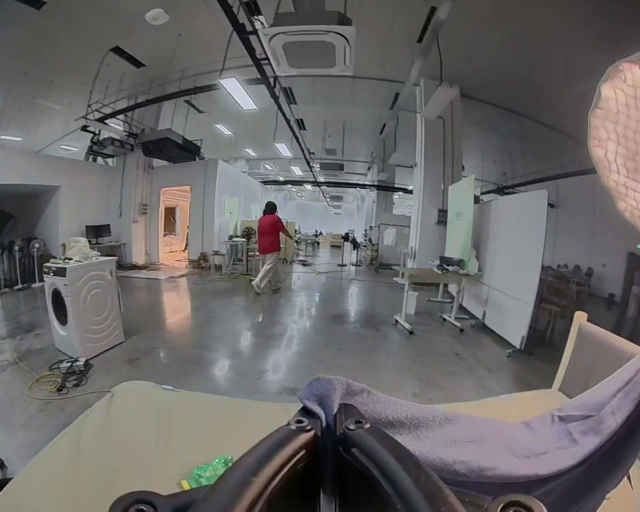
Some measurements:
Prompt: Length of the straight line joining the surface at (x=174, y=478) and the surface at (x=246, y=439)? Report lengths in m.
Response: Approximately 0.26 m.

Prompt: Length of the straight line joining the surface at (x=150, y=336) and the surface at (x=493, y=88)? Report lengths in m.
Response: Approximately 8.13 m.

Prompt: Length of the straight line joining the surface at (x=368, y=159) and the surface at (x=442, y=219)? Report lengths in m.
Response: Approximately 3.16 m.

